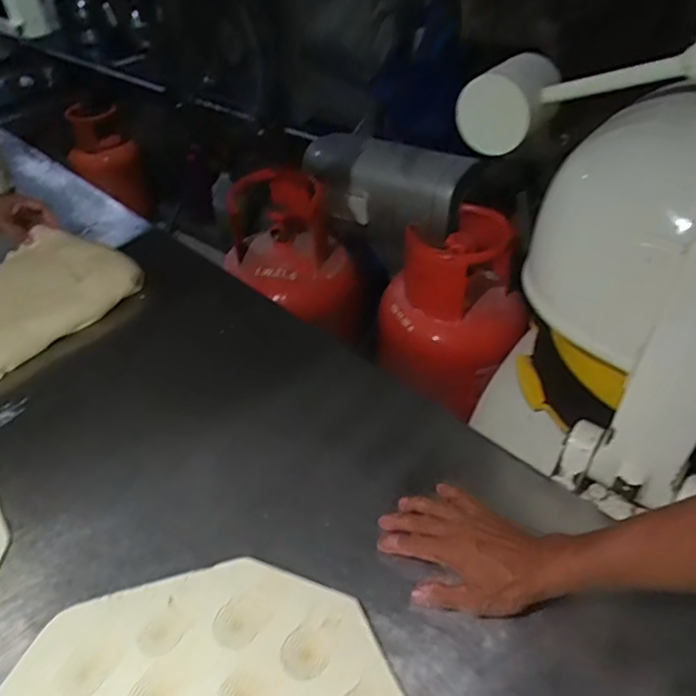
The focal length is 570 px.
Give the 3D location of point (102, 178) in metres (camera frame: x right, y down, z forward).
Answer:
(-1.007, -0.698, 2.355)

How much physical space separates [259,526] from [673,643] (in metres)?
0.400

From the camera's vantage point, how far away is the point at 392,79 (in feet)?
3.973

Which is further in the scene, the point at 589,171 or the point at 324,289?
the point at 324,289

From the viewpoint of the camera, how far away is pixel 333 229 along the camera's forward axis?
139.2 centimetres

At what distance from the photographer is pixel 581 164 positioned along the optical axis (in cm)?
65.4

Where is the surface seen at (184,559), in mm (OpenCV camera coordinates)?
(-166, 214, 582)

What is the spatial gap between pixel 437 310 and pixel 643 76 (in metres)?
0.493

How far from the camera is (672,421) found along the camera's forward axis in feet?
1.781

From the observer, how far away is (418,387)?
1.160 metres

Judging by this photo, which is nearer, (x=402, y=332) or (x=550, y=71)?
(x=550, y=71)

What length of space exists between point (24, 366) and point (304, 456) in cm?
43.4

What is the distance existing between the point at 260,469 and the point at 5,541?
0.271 m

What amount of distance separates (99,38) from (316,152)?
1.480 m

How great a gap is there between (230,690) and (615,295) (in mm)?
513

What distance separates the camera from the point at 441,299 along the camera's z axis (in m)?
1.017

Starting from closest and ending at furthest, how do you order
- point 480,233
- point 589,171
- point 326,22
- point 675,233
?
point 675,233 < point 589,171 < point 480,233 < point 326,22

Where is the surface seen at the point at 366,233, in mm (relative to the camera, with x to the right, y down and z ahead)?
(44, -274, 1368)

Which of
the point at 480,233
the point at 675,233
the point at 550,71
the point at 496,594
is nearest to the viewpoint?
the point at 496,594

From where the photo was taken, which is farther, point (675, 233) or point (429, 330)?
point (429, 330)

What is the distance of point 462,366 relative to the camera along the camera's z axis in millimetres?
1090

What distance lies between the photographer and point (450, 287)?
99.3 cm

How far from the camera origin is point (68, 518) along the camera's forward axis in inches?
24.44
